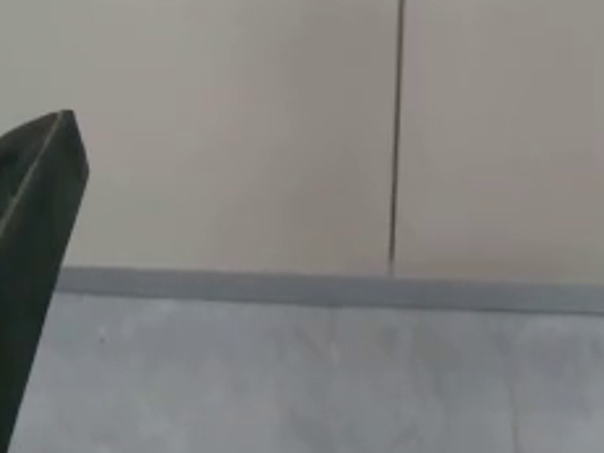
Point (x=205, y=90) is less than 43 in from camera, true? Yes
How much distance lies between point (x=524, y=409) and point (x=458, y=77), point to point? Tell me briefly. Somewhere around 14.1 in.
What's the camera's distance to point (x=341, y=278)? Answer in a sentence. That's 34.3 in.
